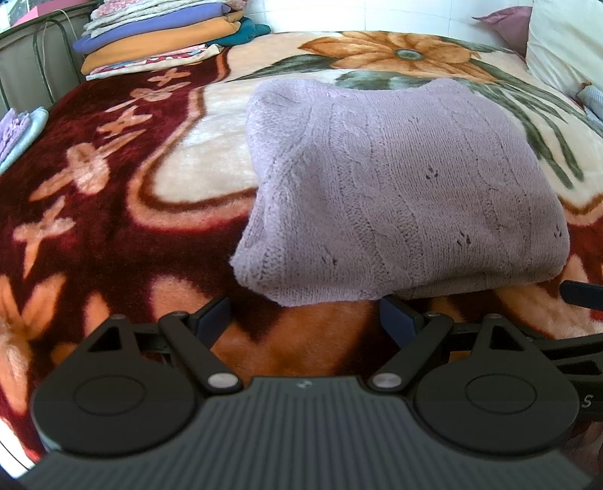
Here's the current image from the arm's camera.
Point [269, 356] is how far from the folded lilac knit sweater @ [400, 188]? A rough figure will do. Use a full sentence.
The folded lilac knit sweater @ [400, 188] and point [269, 356] sit about 12 cm from each other.
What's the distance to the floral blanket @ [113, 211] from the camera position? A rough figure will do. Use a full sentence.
The camera is separated from the floral blanket @ [113, 211] by 21 cm.
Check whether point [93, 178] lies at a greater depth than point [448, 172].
Yep
